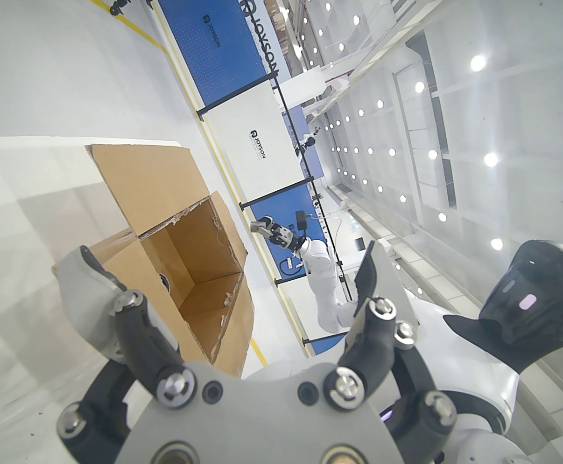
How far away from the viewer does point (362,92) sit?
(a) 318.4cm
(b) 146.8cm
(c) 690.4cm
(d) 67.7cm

c

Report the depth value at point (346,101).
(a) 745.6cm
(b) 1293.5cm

a

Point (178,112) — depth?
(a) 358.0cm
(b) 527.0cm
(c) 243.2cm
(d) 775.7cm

c

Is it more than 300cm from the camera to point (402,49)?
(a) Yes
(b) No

a

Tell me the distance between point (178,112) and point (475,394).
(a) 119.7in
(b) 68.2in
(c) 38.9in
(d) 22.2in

a

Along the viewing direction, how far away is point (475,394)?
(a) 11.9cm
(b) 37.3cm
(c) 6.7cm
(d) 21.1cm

b

